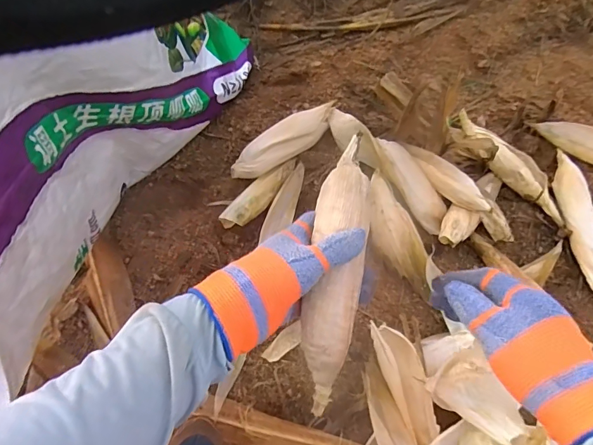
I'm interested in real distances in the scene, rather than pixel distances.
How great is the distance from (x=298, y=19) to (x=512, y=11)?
546 millimetres

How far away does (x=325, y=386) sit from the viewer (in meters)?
0.362

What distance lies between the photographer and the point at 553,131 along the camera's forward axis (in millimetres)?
899

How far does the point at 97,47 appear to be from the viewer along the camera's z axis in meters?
0.537

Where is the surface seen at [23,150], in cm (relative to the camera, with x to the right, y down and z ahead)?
(-32.2, -8.5, 49.4)

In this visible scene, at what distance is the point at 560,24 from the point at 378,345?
94.2 cm

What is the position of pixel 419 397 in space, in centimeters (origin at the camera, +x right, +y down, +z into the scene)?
(19.0, 26.9, 64.4)

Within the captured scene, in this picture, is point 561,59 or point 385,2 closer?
point 561,59

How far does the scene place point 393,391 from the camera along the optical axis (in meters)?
0.668

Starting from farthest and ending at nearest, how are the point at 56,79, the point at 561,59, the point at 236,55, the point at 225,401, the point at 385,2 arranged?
1. the point at 385,2
2. the point at 561,59
3. the point at 236,55
4. the point at 225,401
5. the point at 56,79

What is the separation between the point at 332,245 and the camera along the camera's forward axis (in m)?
0.319

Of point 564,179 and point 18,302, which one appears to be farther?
point 564,179

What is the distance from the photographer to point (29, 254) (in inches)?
18.93

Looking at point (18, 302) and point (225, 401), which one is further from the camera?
point (225, 401)

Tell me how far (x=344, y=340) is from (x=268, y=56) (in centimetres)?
88.2

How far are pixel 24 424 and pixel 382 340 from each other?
1.875 ft

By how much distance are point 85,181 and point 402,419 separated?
2.014ft

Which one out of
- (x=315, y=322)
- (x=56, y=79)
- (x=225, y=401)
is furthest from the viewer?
(x=225, y=401)

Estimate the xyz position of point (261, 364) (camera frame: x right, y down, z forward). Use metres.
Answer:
(-0.058, 0.237, 0.700)

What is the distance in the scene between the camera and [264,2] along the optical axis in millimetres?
1080

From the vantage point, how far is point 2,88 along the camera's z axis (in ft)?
1.540

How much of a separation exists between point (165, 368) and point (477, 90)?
0.980 metres

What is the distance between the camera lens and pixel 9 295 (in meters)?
0.439
